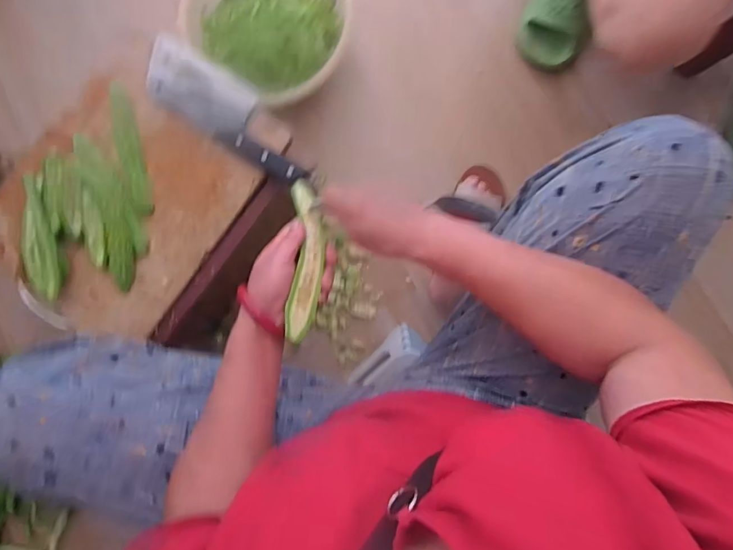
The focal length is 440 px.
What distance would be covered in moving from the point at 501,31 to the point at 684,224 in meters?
0.559

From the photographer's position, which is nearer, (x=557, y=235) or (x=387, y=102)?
(x=557, y=235)

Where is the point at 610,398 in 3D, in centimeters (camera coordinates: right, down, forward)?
(18.0, 9.0, 34.7)

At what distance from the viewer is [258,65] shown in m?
0.720

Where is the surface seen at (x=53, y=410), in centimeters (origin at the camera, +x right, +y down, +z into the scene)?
(-28.6, 12.2, 39.2)

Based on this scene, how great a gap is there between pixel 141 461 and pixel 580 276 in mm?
432

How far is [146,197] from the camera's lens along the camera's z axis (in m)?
0.578

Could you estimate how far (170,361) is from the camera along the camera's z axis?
50.6 cm

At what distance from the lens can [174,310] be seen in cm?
58.8

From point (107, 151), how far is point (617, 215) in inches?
23.66

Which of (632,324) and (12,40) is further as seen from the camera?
(12,40)

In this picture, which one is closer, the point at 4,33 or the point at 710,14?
the point at 710,14

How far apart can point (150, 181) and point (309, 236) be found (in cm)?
26.6

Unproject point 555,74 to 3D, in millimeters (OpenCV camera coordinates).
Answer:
(332, -357, 784)

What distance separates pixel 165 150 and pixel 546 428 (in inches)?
21.59

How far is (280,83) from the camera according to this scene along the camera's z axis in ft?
2.408

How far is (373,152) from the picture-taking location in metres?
0.825

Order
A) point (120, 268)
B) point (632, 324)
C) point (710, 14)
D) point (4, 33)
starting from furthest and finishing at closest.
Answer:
1. point (4, 33)
2. point (120, 268)
3. point (710, 14)
4. point (632, 324)

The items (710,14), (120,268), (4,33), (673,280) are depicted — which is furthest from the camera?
(4,33)

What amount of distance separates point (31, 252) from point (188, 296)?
0.208 metres

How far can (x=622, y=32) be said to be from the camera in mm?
484

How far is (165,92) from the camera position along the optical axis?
568mm

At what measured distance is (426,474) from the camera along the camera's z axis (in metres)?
0.303
